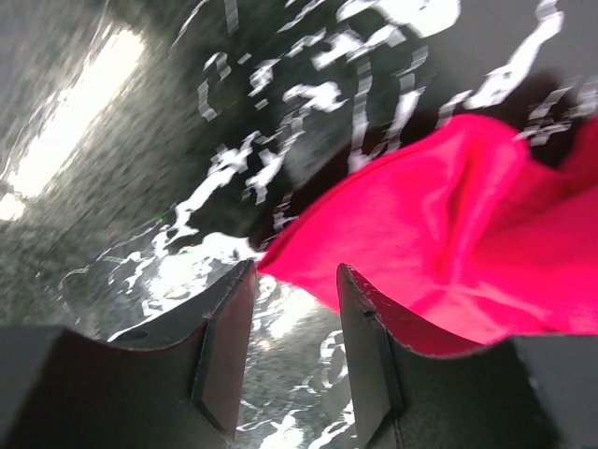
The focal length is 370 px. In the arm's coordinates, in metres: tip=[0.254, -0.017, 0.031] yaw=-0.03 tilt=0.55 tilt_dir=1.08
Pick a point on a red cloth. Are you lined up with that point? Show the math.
Red cloth: at (474, 234)
Where the gripper would land: (286, 258)
Offset right in the picture ≈ 0.090 m
Offset up in the picture ≈ 0.007 m
Picture right, in the arm's axes = (cos(yaw), sin(yaw)) = (cos(-0.03), sin(-0.03)) = (1.000, -0.030)
Picture up, in the arm's axes = (-sin(yaw), cos(yaw)) = (0.030, 1.000)
Move = offset right × picture right + offset up × picture up = 0.090 × (1.000, -0.030) + 0.007 × (0.030, 1.000) = (0.090, 0.004) m
New position = tip + move = (0.254, -0.017) + (0.090, 0.004) = (0.344, -0.013) m
Length of the move = √(0.090² + 0.004²) = 0.090 m
Lined up (within 0.02 m)? 0.090 ≥ 0.02, so no
